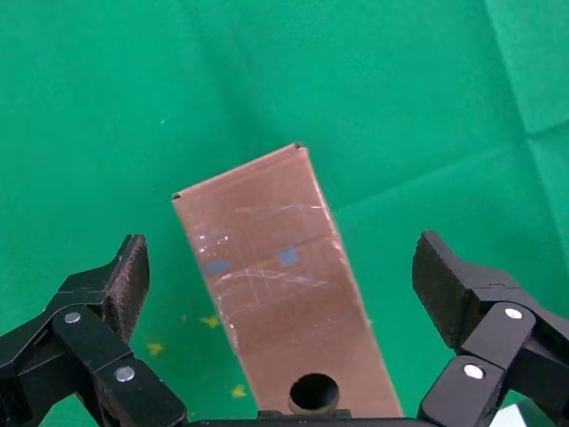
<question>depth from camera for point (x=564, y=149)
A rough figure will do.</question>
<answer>Roughly 44 centimetres.</answer>
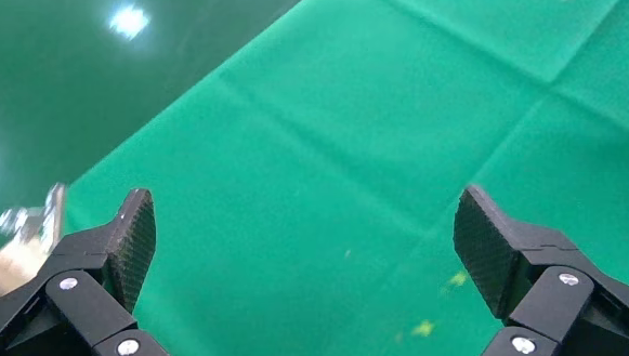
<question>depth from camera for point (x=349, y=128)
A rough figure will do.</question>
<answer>Roughly 57 centimetres.</answer>
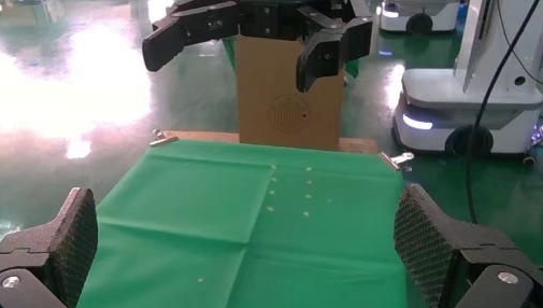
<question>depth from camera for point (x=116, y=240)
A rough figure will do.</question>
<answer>Roughly 80 centimetres.</answer>
